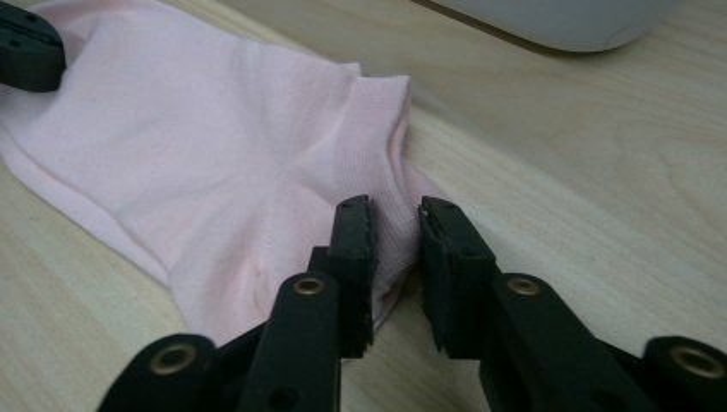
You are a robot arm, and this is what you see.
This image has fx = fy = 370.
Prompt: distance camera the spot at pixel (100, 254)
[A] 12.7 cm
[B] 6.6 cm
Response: A

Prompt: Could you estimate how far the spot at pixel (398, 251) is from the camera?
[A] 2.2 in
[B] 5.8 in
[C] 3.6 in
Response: C

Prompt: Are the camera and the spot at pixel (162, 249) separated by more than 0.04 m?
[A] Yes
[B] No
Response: A

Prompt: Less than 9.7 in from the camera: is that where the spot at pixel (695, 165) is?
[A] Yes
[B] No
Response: A

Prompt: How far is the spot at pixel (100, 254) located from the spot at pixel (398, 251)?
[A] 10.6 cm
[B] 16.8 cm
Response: A

